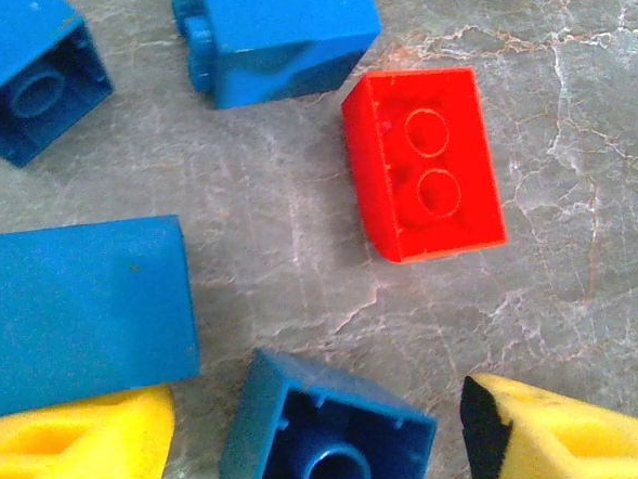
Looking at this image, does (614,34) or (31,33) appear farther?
(614,34)

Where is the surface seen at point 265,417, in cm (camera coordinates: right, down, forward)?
(-1.0, 3.3, 7.8)

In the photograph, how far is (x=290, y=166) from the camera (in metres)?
0.122

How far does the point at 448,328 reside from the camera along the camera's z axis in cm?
13.1

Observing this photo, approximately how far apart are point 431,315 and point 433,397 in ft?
0.079

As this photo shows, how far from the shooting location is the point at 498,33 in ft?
0.482

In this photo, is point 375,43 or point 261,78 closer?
point 261,78

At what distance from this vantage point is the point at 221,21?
89mm

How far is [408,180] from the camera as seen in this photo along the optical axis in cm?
11.1

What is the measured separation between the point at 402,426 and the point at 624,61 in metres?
0.162

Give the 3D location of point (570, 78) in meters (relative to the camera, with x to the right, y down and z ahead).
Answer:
(0.090, -0.058, 0.154)

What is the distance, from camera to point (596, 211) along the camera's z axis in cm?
15.1

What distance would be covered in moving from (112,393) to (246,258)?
0.048m

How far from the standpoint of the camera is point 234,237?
116 mm

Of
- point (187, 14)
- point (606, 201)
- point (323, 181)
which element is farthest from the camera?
point (606, 201)

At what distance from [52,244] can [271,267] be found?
0.185ft

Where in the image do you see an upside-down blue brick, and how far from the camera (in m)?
(330, 451), 0.080 m

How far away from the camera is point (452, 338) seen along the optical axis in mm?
131
